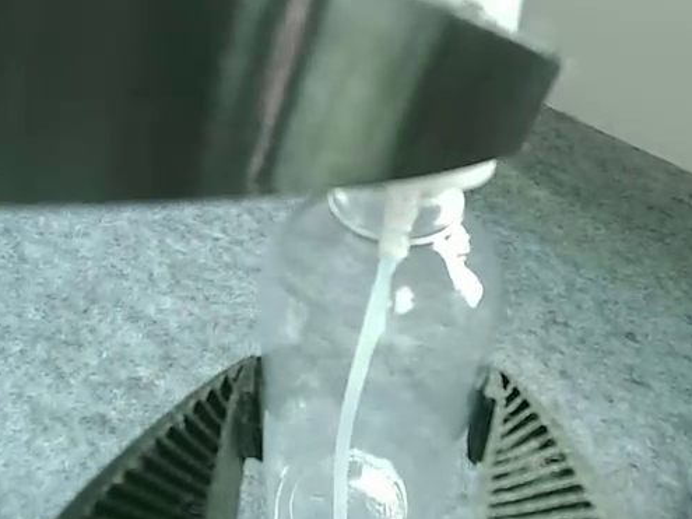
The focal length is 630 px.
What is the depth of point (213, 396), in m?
0.116
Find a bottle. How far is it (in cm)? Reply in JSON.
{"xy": [382, 287], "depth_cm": 9.9}
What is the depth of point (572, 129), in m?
0.447
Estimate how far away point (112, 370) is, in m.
0.239
